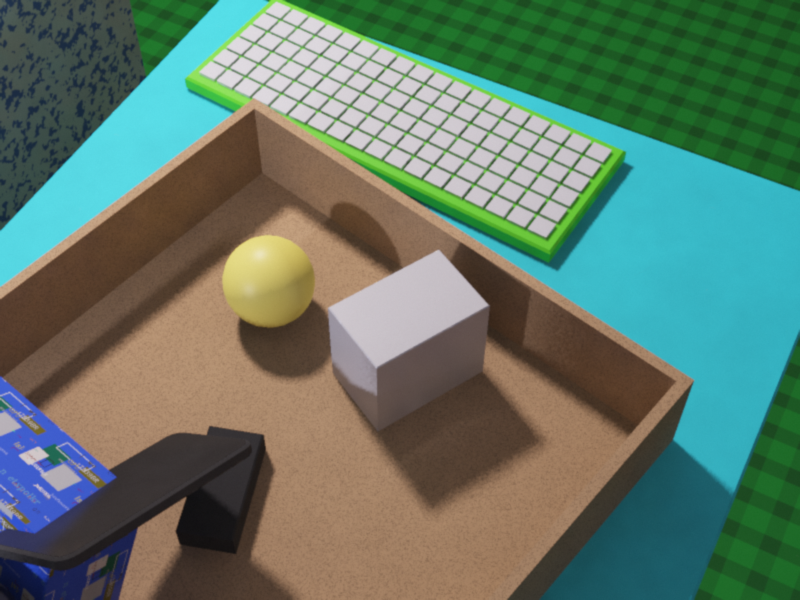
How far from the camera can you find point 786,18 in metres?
2.35

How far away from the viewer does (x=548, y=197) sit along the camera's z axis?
96.5 cm

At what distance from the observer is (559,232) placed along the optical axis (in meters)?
0.94

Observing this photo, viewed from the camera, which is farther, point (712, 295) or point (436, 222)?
point (712, 295)

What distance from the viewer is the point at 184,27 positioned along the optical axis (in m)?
2.33

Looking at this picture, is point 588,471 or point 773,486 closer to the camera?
point 588,471

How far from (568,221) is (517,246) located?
0.146ft

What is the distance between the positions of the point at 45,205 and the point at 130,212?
0.13 metres

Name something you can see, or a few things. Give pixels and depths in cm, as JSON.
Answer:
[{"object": "ball", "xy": [268, 281], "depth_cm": 85.3}, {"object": "phone", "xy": [127, 499], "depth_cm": 69.8}]

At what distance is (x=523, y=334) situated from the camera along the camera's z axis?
87.9 centimetres

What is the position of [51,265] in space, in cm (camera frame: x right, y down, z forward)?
(-24.3, -2.4, 84.9)

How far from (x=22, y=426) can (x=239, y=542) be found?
0.16 metres

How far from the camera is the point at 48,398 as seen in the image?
863mm

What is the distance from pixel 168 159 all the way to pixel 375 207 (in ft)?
0.67

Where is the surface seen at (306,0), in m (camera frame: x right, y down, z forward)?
(-0.182, -0.584, 2.378)

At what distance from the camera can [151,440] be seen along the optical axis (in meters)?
0.84

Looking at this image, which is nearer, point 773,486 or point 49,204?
point 49,204

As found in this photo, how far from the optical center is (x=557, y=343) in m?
0.86
